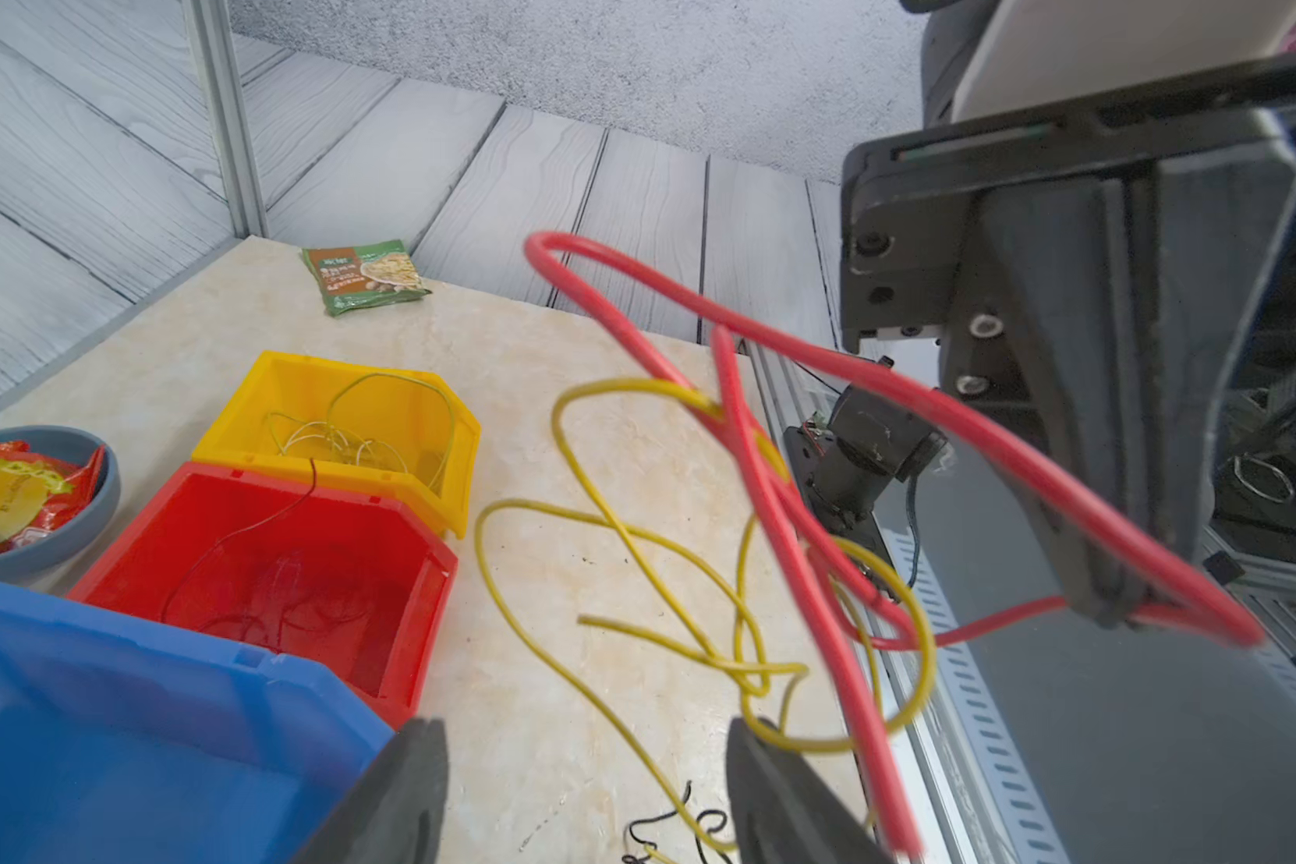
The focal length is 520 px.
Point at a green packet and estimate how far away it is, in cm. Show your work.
Location: (363, 277)
Edges: (318, 283), (412, 263)
Size in the image = √((412 - 318)² + (283 - 263)²) = 96 px
Physical size ≈ 11.8 cm
Depth = focal length · physical size / size in the image = 520 · 11.8 / 96 = 63.9 cm
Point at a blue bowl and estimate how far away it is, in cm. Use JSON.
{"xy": [26, 560], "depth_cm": 30.7}
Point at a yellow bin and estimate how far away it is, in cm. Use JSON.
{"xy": [390, 433], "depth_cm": 45.9}
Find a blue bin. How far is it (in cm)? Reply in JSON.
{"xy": [31, 732], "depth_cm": 27.7}
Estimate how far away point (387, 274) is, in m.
0.66
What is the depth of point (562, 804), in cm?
30.7
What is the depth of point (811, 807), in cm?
6.8
